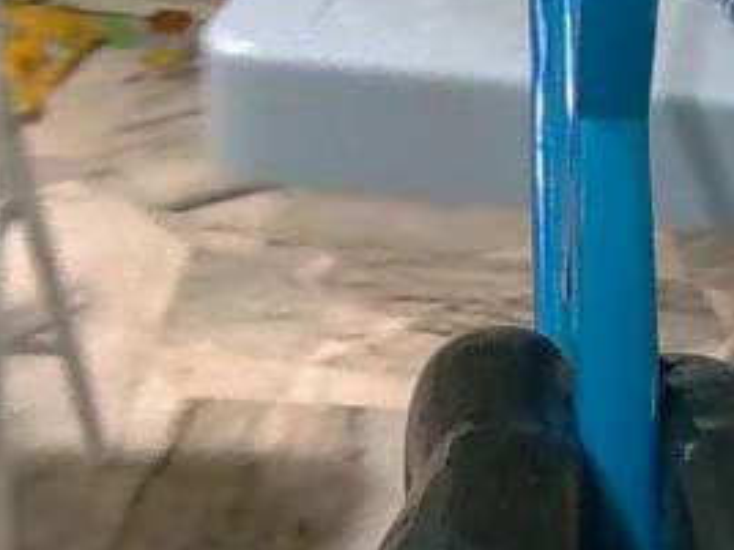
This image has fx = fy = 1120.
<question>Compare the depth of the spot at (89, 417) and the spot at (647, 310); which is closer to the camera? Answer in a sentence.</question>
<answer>Of the two, the spot at (89, 417) and the spot at (647, 310), the one nearest the camera is the spot at (647, 310).</answer>
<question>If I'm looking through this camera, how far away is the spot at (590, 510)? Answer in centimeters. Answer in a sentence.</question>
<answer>The depth of the spot at (590, 510) is 7.2 cm.</answer>
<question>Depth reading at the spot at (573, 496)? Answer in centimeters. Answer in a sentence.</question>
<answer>The distance between the lens and the spot at (573, 496) is 6.9 cm.</answer>
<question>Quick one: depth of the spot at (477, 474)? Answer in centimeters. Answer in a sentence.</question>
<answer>Measured from the camera, the spot at (477, 474) is 7.0 cm away.</answer>
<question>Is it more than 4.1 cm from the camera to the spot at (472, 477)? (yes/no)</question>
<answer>Yes</answer>
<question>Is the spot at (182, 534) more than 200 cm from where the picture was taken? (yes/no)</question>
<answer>No</answer>
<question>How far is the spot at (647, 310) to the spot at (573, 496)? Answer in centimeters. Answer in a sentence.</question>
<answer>The vector from the spot at (647, 310) to the spot at (573, 496) has a length of 1.7 cm.</answer>
